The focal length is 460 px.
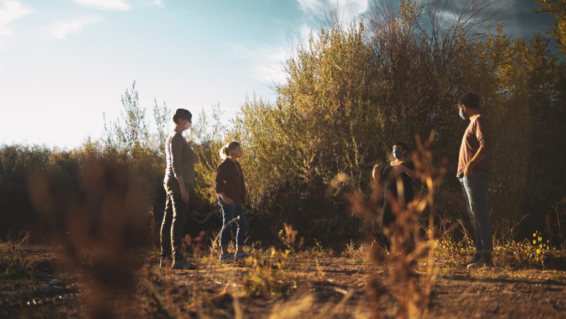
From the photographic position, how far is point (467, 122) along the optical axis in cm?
894

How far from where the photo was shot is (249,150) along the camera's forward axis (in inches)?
381

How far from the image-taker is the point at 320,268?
4738 millimetres

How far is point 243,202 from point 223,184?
1.48 ft

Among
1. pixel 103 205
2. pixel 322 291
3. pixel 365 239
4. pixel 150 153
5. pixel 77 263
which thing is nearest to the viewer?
pixel 322 291

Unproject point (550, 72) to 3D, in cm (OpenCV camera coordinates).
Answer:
(1028, -335, 1753)

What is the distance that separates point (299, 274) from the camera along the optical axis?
3.81 metres

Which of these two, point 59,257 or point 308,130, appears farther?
point 308,130

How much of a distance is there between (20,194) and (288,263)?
35.7 feet

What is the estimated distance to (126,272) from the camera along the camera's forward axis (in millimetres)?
3582

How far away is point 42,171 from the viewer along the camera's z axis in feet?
42.3

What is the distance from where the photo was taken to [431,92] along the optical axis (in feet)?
29.8

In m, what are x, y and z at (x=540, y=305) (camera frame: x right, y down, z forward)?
(1.67, 0.94, 2.95)

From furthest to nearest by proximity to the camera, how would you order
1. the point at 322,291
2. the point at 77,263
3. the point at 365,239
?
the point at 365,239 → the point at 77,263 → the point at 322,291

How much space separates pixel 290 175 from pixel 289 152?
496 millimetres

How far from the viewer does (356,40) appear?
30.4 feet

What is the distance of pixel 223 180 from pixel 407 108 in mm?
4685

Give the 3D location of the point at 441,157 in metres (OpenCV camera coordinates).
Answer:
(3.06, -0.04, 8.81)

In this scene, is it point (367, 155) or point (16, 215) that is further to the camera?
point (16, 215)

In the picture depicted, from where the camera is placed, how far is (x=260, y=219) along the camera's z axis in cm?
1040

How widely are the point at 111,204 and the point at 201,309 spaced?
6868 mm

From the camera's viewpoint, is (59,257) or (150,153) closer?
(59,257)

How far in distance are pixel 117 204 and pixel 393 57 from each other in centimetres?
590
